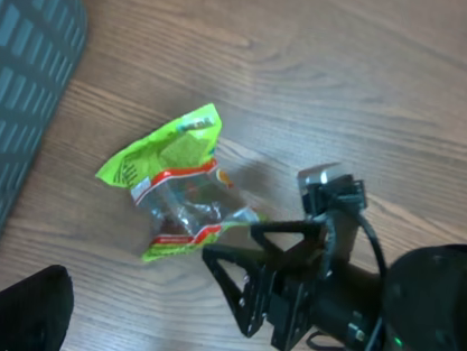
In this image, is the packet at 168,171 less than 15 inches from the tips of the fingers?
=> Yes.
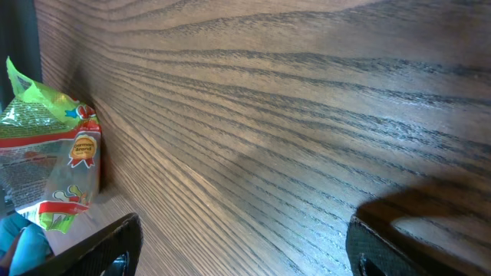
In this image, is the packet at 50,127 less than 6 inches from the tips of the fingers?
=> No.
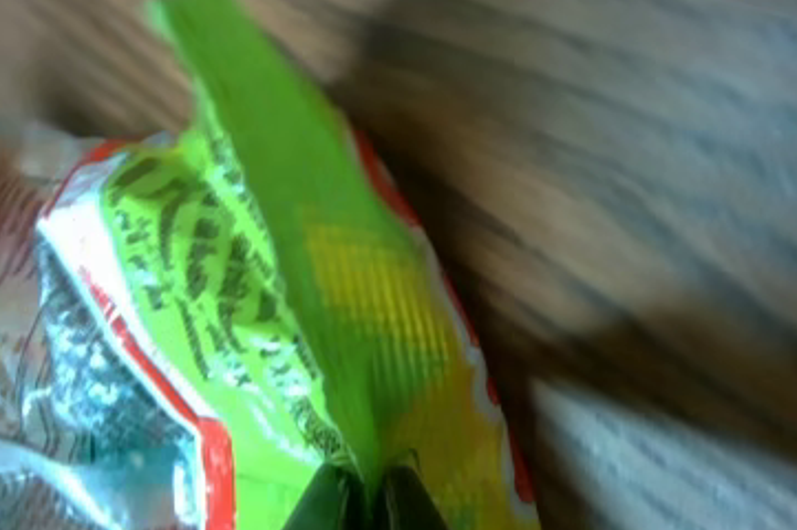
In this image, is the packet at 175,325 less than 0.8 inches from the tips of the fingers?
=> No.
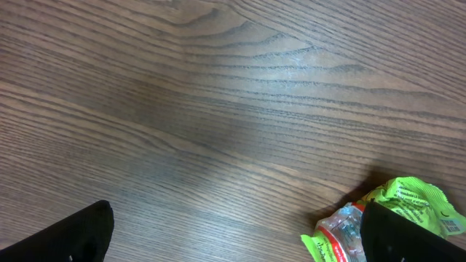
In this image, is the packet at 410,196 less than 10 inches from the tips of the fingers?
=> Yes.
